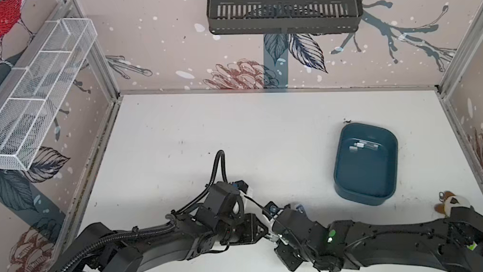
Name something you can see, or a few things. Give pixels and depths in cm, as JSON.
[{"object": "teal plastic tray", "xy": [366, 156], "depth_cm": 106.0}]
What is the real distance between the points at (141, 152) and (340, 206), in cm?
61.6
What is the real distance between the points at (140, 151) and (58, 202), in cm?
25.7
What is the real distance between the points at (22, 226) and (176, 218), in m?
0.449
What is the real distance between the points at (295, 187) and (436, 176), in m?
0.410
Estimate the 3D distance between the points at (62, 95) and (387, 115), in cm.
95.2
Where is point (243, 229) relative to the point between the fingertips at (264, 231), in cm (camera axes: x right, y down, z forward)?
-4.9, -3.2, -9.1
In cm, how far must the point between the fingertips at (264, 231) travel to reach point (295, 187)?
16.5
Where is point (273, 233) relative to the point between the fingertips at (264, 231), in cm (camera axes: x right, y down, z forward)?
1.4, -5.7, -19.1
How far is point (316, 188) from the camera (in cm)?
98.8
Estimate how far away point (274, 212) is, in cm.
76.5
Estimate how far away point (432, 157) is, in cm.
105.6
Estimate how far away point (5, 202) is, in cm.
77.0
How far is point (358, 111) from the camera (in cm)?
117.0
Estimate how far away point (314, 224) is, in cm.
68.0
